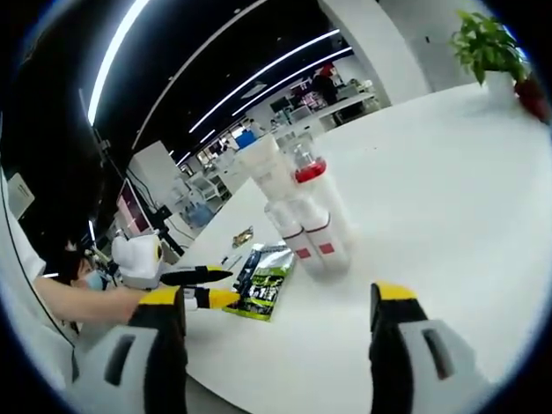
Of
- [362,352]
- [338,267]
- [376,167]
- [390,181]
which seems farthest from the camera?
[376,167]

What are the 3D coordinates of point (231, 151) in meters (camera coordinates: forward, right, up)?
(3.107, -0.781, 0.991)

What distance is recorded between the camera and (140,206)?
1.838 ft

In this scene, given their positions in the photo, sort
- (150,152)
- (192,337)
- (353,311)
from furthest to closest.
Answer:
(150,152) → (192,337) → (353,311)

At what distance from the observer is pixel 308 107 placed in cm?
330.3

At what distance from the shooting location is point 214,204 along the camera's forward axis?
3.596 m

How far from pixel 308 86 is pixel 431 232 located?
4.982 m

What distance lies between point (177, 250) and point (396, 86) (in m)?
2.879

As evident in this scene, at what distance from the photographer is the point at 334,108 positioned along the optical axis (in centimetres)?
228.9

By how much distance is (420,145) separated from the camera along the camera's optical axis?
12.99 inches

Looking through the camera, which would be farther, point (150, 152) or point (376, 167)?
point (150, 152)

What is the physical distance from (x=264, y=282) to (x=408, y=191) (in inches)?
11.25

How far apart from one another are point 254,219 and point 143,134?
176.82 inches

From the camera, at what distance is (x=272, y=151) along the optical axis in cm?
21.6

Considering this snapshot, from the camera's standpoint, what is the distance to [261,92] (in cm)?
493.2

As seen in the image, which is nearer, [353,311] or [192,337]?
[353,311]

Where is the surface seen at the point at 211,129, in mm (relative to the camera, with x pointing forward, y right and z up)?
(5028, -1954, 2338)

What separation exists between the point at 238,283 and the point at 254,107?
599.1 cm

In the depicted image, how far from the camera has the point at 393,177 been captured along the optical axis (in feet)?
1.021

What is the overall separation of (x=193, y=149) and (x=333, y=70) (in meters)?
4.921

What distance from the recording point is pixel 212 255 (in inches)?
19.31

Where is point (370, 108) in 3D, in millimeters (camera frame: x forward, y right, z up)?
(2211, 1404, 1465)

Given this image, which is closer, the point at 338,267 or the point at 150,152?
the point at 338,267
